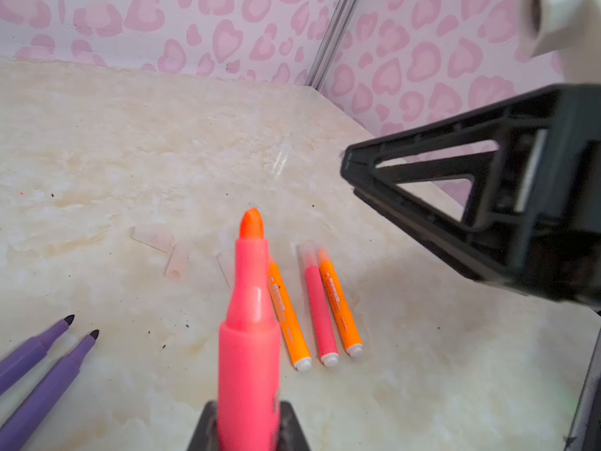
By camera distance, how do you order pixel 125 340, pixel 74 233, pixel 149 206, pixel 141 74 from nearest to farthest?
pixel 125 340, pixel 74 233, pixel 149 206, pixel 141 74

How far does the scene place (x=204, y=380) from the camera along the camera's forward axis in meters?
0.224

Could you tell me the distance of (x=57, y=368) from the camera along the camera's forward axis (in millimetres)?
173

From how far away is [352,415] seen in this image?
0.856 feet

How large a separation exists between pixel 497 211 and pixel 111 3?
1.968 feet

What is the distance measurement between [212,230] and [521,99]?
0.269 meters

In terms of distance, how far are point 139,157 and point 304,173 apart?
24.5 cm

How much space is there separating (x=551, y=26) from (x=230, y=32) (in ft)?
2.040

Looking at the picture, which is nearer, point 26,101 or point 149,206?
point 149,206

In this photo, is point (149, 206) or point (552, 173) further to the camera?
point (149, 206)

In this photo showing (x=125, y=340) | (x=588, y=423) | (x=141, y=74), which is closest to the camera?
(x=125, y=340)

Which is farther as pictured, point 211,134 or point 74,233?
point 211,134

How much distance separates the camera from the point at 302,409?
0.245 metres

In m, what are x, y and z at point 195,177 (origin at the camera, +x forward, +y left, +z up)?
(0.386, 0.132, 0.055)

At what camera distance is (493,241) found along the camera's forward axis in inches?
5.22

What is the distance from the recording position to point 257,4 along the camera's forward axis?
660 mm

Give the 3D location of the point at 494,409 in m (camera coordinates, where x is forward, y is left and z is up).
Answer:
(0.340, -0.179, -0.163)

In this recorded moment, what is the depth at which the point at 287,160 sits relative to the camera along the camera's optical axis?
0.522 meters

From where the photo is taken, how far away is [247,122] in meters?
0.558

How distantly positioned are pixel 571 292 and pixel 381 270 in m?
0.296

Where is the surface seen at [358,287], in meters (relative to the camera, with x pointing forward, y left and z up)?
(0.376, -0.060, -0.065)

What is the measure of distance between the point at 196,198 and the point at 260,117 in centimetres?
28.8

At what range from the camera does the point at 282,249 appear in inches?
14.24
